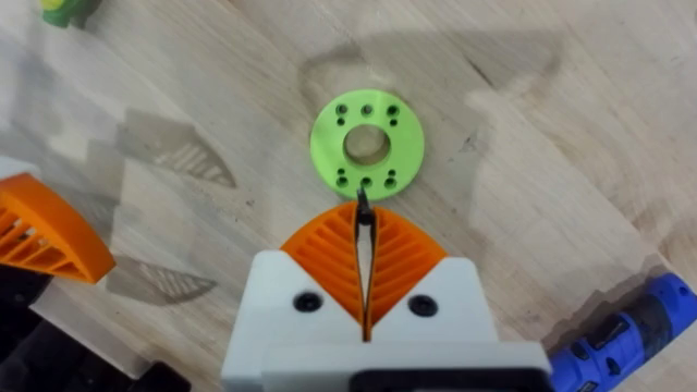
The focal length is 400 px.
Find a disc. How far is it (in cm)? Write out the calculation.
Location: (366, 144)
Opposite edges: (310, 144), (424, 144)
Size in the image = 424 - 310 = 114 px
Physical size ≈ 8.8 cm
Depth = focal length × physical size / size in the image = 400 × 8.8 / 114 = 30.9 cm
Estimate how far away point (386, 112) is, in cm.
29.9
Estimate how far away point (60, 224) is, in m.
0.19
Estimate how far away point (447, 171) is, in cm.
33.1
